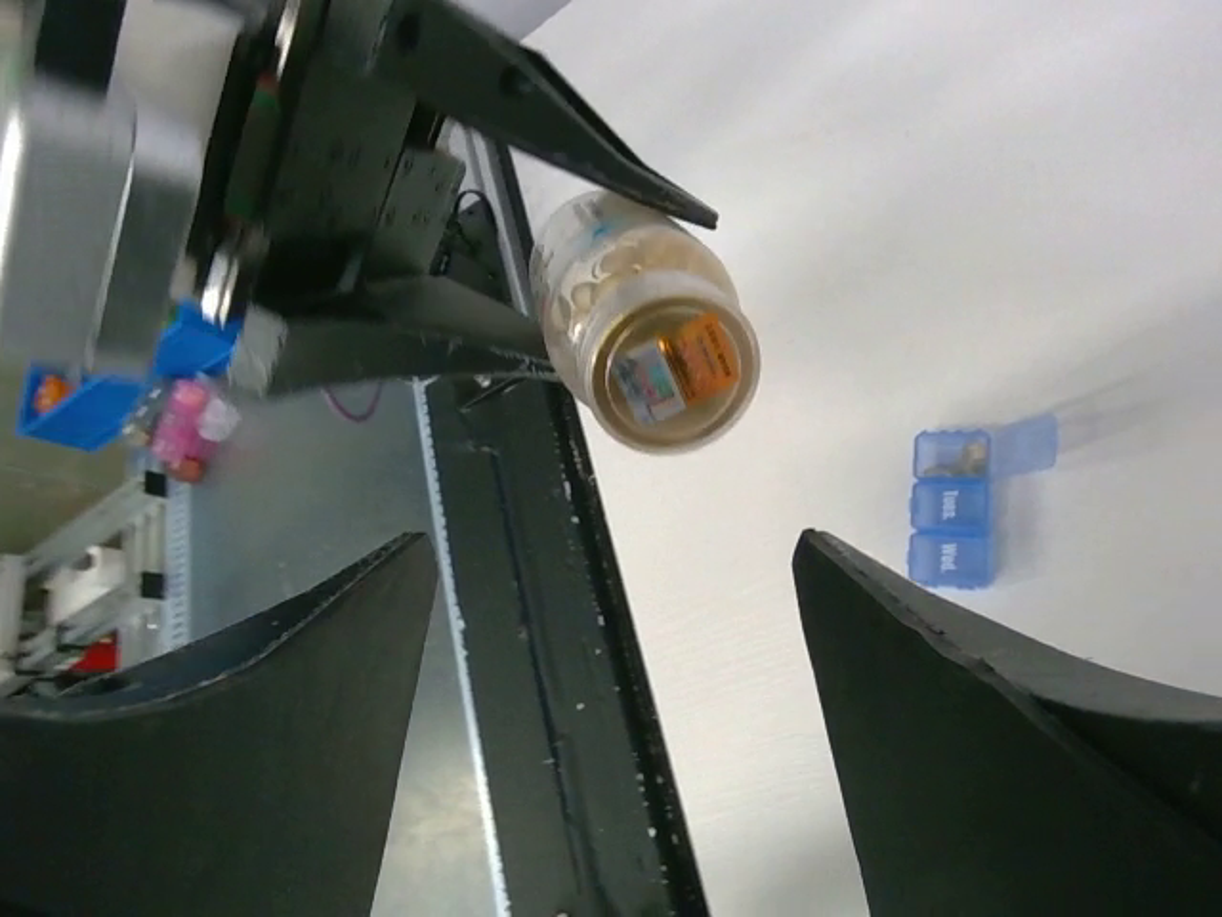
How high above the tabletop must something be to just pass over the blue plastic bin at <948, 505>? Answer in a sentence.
Its top is 23 millimetres up.
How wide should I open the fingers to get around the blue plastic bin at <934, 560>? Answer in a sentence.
It measures about 27 millimetres.
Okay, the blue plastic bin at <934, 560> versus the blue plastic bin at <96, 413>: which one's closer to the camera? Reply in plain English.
The blue plastic bin at <934, 560>, by the look of it.
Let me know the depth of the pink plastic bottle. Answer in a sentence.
The camera is 790 millimetres from the pink plastic bottle.
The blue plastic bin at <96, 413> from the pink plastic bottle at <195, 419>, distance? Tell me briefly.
136 millimetres
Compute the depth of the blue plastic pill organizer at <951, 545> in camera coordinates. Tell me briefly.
Depth: 390 millimetres.
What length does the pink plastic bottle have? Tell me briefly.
94 millimetres end to end.
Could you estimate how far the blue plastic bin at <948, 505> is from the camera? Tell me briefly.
Maybe 397 millimetres.
